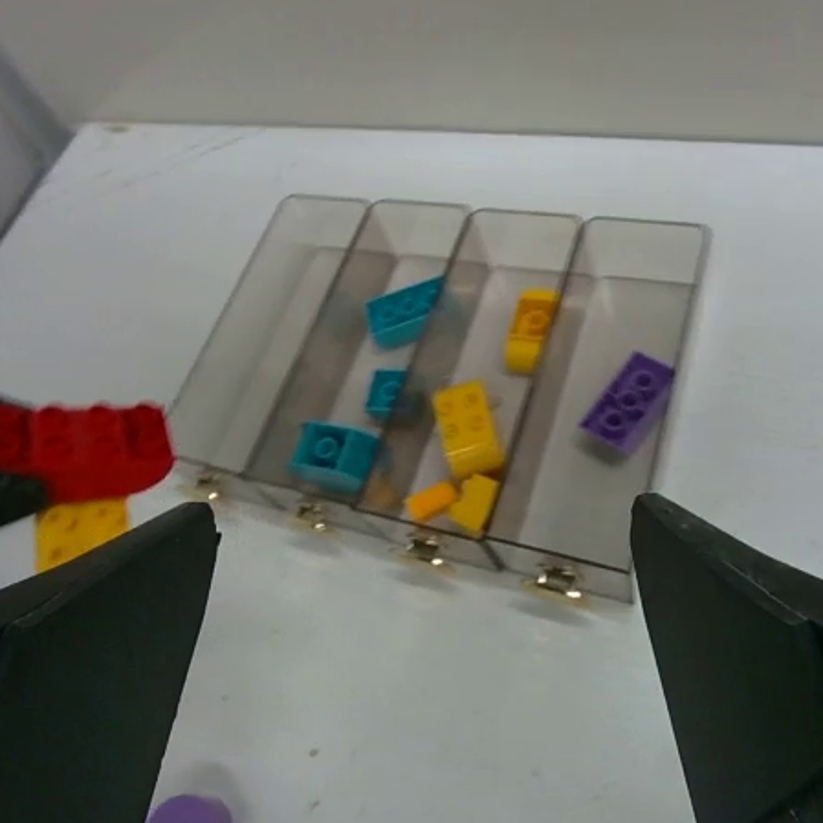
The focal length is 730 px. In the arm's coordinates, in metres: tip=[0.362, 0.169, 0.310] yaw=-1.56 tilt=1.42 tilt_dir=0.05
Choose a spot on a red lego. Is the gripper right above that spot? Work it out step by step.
Red lego: at (99, 451)
Where the gripper would land: (578, 719)
Gap right in the picture ≈ -0.140 m
Gap up in the picture ≈ 0.066 m
Picture right, in the arm's axes = (cos(yaw), sin(yaw)) = (cos(-1.56), sin(-1.56)) = (0.011, -1.000)
Picture up, in the arm's axes = (-sin(yaw), cos(yaw)) = (1.000, 0.011)
Move = gap right × picture right + gap up × picture up = -0.140 × (0.011, -1.000) + 0.066 × (1.000, 0.011) = (0.064, 0.141) m
Goal = tip + move = (0.362, 0.169) + (0.064, 0.141) = (0.426, 0.310) m
Distance to move = √(0.064² + 0.141²) = 0.155 m
Lined up (within 0.02 m)? 0.155 ≥ 0.02, so no
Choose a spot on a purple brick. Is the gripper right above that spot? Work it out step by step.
Purple brick: at (633, 404)
Where the gripper would land: (578, 719)
Gap right in the picture ≈ 0.054 m
Gap up in the picture ≈ 0.177 m
Picture right, in the arm's axes = (cos(yaw), sin(yaw)) = (cos(-1.56), sin(-1.56)) = (0.011, -1.000)
Picture up, in the arm's axes = (-sin(yaw), cos(yaw)) = (1.000, 0.011)
Move = gap right × picture right + gap up × picture up = 0.054 × (0.011, -1.000) + 0.177 × (1.000, 0.011) = (0.178, -0.052) m
Goal = tip + move = (0.362, 0.169) + (0.178, -0.052) = (0.540, 0.117) m
Distance to move = √(0.178² + (-0.052)²) = 0.185 m
Lined up (within 0.02 m)? 0.185 ≥ 0.02, so no
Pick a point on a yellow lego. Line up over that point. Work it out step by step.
Yellow lego: at (470, 440)
Where the gripper would land: (578, 719)
Gap right in the picture ≈ -0.043 m
Gap up in the picture ≈ 0.152 m
Picture right, in the arm's axes = (cos(yaw), sin(yaw)) = (cos(-1.56), sin(-1.56)) = (0.011, -1.000)
Picture up, in the arm's axes = (-sin(yaw), cos(yaw)) = (1.000, 0.011)
Move = gap right × picture right + gap up × picture up = -0.043 × (0.011, -1.000) + 0.152 × (1.000, 0.011) = (0.152, 0.045) m
Goal = tip + move = (0.362, 0.169) + (0.152, 0.045) = (0.514, 0.214) m
Distance to move = √(0.152² + 0.045²) = 0.159 m
Lined up before moving (within 0.02 m)? 0.159 ≥ 0.02, so no
